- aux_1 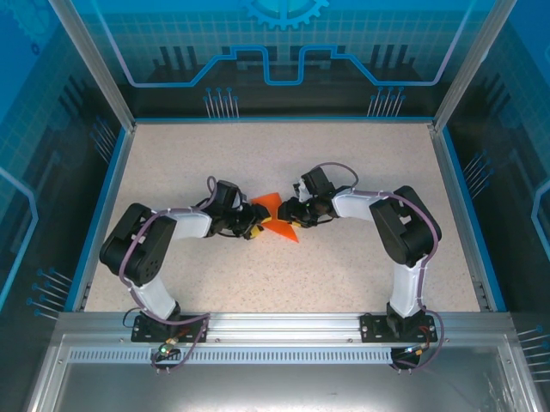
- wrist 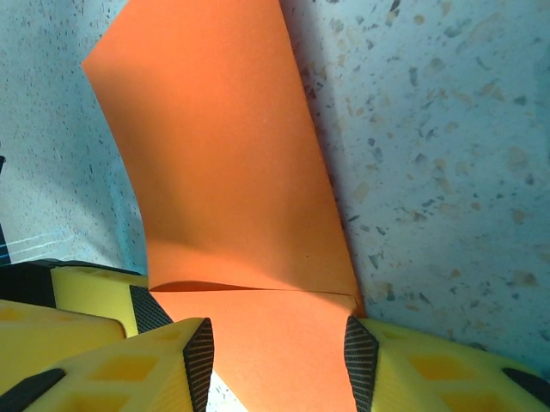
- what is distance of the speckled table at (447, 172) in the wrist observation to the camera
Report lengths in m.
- 0.068 m
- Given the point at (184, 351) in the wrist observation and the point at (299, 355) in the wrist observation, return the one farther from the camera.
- The point at (299, 355) in the wrist observation
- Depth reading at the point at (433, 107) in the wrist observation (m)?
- 0.067 m
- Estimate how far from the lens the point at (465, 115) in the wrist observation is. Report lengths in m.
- 0.063 m
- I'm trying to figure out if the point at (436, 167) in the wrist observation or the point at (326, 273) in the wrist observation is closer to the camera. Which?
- The point at (436, 167) in the wrist observation
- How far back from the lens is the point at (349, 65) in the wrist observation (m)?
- 0.076 m
